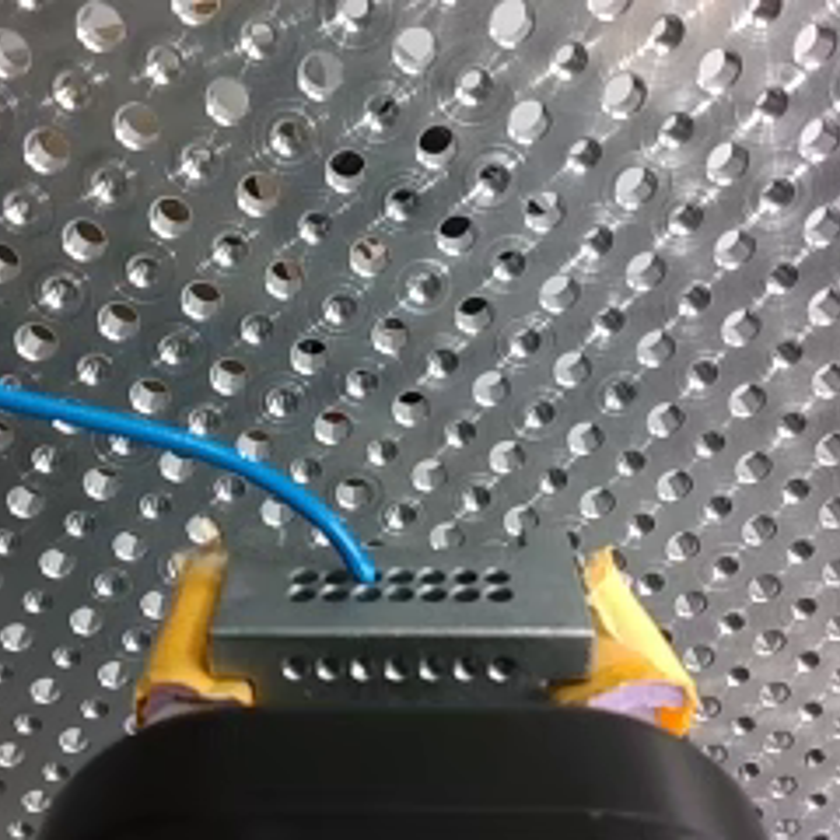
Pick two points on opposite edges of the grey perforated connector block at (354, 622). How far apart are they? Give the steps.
True size ≈ 4.0 cm
Endpoints: (214, 626), (588, 617)
Size in the image = √((588 - 214)² + (626 - 617)²) = 374 px
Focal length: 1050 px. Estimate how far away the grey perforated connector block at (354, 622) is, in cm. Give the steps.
Depth = focal length · true size / size in the image = 1050 · 4.0 / 374 = 11.2 cm
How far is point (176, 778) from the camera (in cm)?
8.1
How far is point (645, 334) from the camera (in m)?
0.250
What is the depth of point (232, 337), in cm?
24.7
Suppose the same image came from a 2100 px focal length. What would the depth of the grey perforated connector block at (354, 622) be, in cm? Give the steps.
Depth = focal length · true size / size in the image = 2100 · 4.0 / 374 = 22.5 cm
